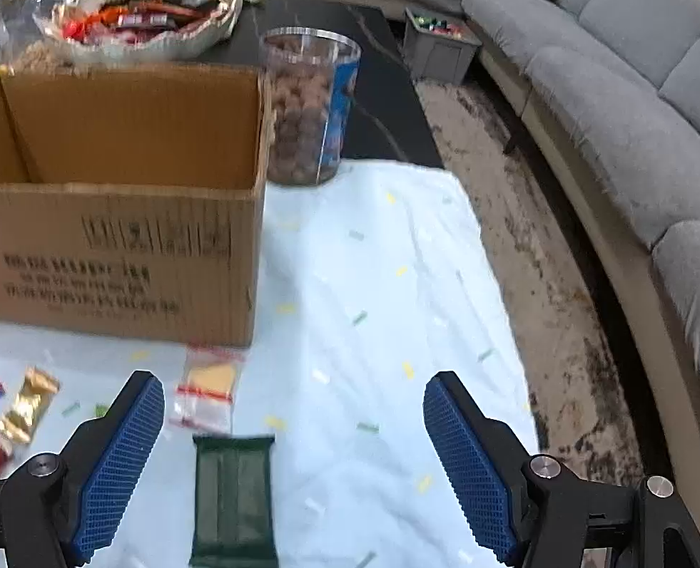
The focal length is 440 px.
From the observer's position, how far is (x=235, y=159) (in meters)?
0.34

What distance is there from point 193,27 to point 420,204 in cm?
35.2

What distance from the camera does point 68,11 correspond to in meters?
0.41

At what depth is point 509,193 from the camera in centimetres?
121.6

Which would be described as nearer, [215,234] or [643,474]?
[215,234]

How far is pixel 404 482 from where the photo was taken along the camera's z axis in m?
0.28

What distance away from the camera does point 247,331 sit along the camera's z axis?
0.29 m

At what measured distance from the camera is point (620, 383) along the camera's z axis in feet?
2.84

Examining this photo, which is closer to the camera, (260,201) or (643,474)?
(260,201)

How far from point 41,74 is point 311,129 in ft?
0.81

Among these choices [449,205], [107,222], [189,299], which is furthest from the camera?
[449,205]

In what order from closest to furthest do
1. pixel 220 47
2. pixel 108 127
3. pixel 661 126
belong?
pixel 108 127, pixel 220 47, pixel 661 126

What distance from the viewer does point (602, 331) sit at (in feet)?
3.12

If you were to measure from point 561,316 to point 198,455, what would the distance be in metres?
0.92

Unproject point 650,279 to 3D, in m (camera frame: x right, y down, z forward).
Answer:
(0.596, 0.001, 0.721)

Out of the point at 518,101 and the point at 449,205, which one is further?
the point at 518,101

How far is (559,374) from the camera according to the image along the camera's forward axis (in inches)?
33.64

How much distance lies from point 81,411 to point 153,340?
0.08 meters

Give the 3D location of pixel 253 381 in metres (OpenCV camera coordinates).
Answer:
(-0.067, 0.070, 0.302)

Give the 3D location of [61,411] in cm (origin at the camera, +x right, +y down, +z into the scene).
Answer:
(-19.7, 9.4, 25.1)

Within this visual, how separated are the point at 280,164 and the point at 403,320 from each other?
196mm

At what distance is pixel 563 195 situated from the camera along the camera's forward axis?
4.152ft

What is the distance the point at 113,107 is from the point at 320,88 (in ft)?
0.59
